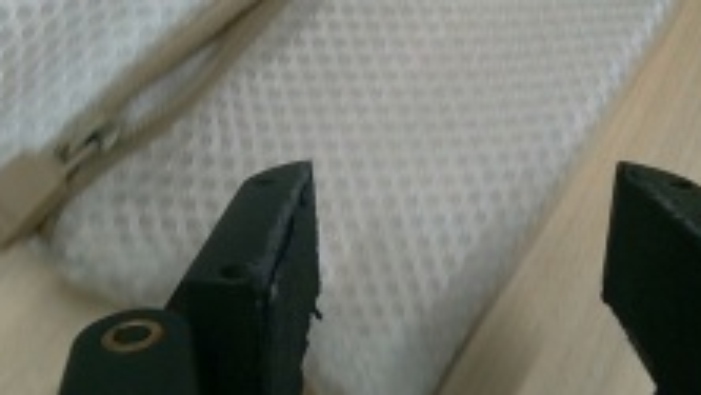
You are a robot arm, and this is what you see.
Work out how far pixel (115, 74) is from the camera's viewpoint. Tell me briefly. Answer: 134mm, roughly.
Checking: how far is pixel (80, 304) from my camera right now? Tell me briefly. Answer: About 125mm.
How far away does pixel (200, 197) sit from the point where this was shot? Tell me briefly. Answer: 119mm.
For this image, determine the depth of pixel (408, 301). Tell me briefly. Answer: That's 127mm.
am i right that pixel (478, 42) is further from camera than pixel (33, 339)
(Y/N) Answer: Y.
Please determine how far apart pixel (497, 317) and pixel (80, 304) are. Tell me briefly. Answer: Approximately 75mm.
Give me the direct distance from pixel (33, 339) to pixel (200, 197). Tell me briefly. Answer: I get 38mm.
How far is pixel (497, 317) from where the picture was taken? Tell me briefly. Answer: Its depth is about 126mm.
